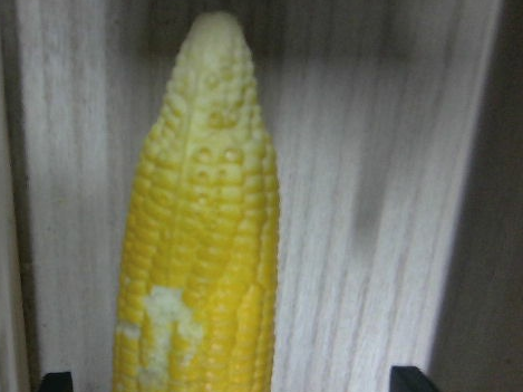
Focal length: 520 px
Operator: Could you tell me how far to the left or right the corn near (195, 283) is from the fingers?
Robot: 1 cm to the left
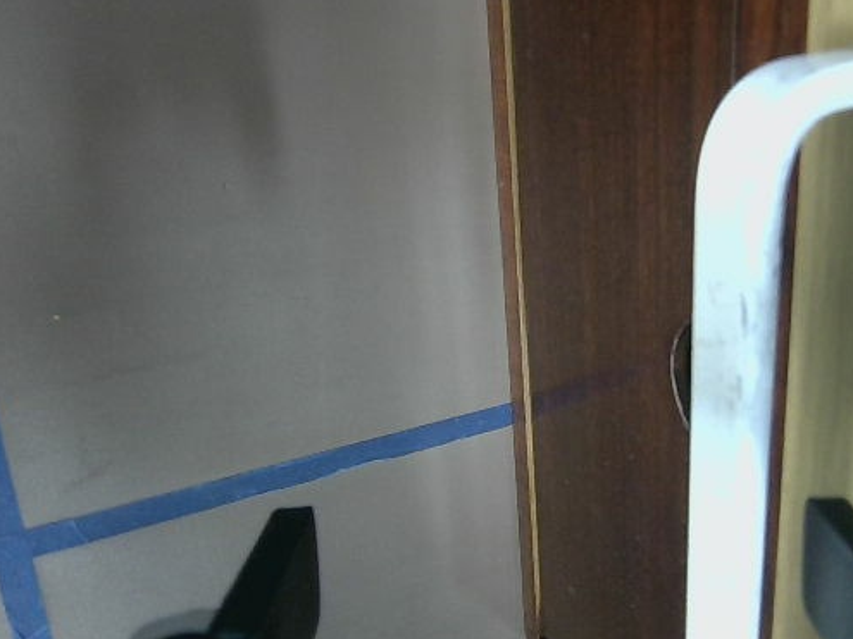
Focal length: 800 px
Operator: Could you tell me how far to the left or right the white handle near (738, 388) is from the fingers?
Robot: 3 cm to the right
